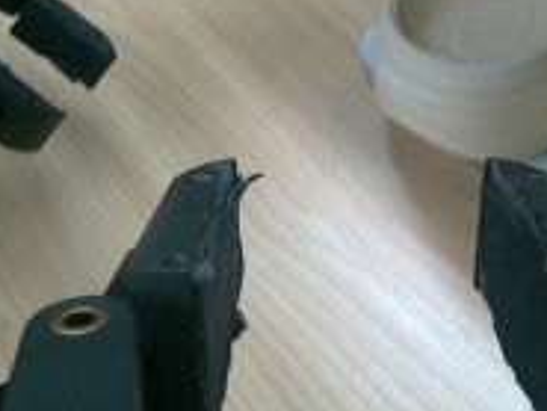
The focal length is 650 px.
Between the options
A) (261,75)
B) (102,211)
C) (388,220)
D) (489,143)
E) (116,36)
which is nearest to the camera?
(489,143)

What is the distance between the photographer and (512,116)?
22.0 cm

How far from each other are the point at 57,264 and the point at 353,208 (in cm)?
13.2

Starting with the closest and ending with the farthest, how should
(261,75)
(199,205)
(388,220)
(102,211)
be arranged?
1. (199,205)
2. (388,220)
3. (102,211)
4. (261,75)

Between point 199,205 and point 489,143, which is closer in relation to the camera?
point 199,205

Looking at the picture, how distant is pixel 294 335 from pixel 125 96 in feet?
0.543

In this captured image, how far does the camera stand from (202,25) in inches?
14.00

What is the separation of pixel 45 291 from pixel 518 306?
0.236 m

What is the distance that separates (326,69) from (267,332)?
0.448ft

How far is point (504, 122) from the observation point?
0.222 meters

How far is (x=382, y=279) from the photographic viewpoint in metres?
0.246

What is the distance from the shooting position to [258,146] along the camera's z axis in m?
0.298

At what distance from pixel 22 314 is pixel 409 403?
16.5 cm

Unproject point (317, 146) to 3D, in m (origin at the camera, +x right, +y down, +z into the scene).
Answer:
(0.020, -0.027, 0.289)

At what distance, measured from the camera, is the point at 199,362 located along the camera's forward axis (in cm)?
7.5

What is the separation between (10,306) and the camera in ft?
0.929

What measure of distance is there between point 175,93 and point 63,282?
0.110m

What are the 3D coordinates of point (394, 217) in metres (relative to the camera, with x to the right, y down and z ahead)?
(0.049, 0.005, 0.259)

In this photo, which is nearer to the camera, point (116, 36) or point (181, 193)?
point (181, 193)

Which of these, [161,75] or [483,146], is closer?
[483,146]

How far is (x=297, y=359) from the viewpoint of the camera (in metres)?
0.237

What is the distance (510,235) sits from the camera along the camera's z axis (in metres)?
0.088

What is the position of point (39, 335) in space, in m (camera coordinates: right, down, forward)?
(-0.024, 0.013, 0.068)
